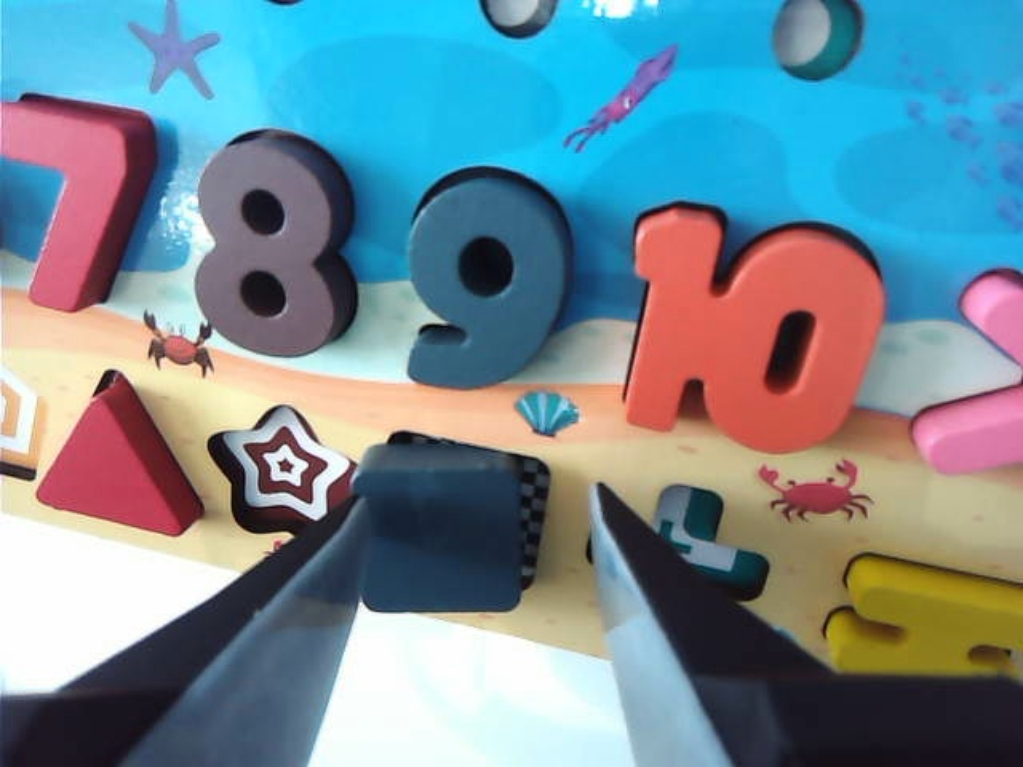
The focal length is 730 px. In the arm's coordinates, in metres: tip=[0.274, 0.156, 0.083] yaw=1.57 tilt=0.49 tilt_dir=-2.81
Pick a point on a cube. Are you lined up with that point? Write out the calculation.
Cube: at (443, 524)
Where the gripper would land: (478, 509)
Offset right in the image ≈ -0.007 m
Offset up in the image ≈ -0.004 m
Image right, in the arm's axes = (cos(yaw), sin(yaw)) = (cos(1.57), sin(1.57)) = (0.001, 1.000)
Image up, in the arm's axes = (-sin(yaw), cos(yaw)) = (-1.000, 0.001)
Move = offset right × image right + offset up × image up = -0.007 × (0.001, 1.000) + (-0.004) × (-1.000, 0.001) = (0.004, -0.007) m
Target = tip + move = (0.274, 0.156) + (0.004, -0.007) = (0.278, 0.149) m
Length of the move = √(0.004² + (-0.007)²) = 0.008 m
Lined up (within 0.02 m)? 0.008 < 0.02, so yes
